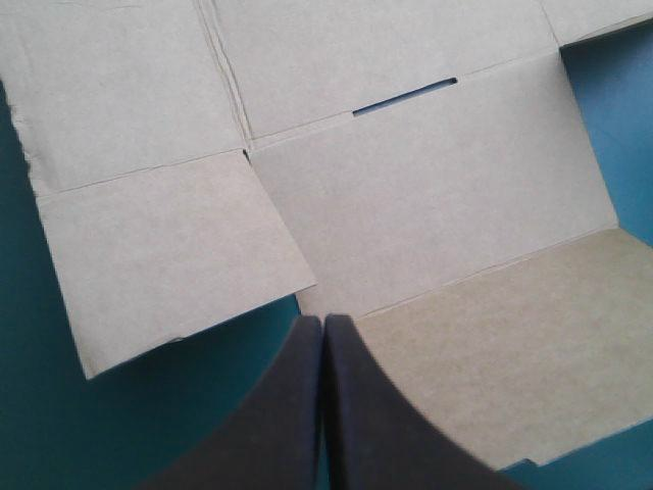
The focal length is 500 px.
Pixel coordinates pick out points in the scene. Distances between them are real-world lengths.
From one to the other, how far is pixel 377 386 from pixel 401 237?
0.185 meters

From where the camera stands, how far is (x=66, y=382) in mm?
248

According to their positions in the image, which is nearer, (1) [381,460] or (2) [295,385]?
(1) [381,460]

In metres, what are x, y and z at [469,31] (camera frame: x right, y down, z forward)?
(0.080, -0.103, 0.276)

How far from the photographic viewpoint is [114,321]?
0.618 ft

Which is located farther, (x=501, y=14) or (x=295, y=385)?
(x=501, y=14)

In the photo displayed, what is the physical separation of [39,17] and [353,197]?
17.8 centimetres

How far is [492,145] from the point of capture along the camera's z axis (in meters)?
0.273

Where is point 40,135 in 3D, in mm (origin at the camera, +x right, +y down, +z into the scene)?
(-128, -38, 231)

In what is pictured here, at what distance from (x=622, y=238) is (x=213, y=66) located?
23.4 cm

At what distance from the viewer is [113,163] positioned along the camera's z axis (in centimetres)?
23.9

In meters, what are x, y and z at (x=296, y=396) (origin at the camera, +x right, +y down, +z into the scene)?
(-0.004, 0.028, 0.081)

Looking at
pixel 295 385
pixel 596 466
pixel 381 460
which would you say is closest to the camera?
pixel 381 460

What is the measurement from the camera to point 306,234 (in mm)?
262

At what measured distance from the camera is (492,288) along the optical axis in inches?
10.52

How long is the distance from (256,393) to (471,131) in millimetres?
224

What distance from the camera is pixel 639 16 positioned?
0.282m

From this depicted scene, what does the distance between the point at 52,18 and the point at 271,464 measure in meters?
0.261

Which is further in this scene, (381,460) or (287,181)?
(287,181)

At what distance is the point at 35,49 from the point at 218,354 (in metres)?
0.173

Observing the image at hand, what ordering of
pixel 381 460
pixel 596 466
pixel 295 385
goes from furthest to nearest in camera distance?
1. pixel 596 466
2. pixel 295 385
3. pixel 381 460

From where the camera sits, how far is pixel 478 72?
27.5 centimetres

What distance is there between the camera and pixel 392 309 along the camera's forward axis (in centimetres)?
26.3
